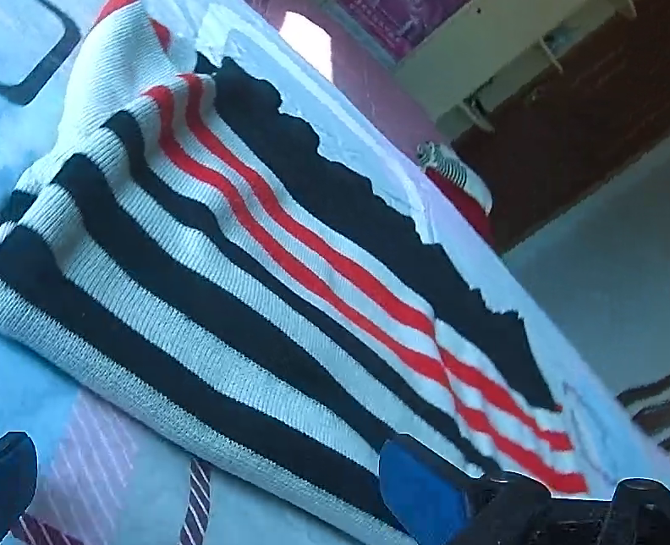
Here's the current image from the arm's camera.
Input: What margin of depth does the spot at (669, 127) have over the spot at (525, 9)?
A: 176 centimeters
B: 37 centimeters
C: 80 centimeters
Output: C
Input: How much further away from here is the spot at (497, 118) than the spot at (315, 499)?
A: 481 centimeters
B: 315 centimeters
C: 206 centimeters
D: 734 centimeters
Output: B
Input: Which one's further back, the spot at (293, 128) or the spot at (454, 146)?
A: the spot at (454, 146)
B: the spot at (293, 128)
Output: A
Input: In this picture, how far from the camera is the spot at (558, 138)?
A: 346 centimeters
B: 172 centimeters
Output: A
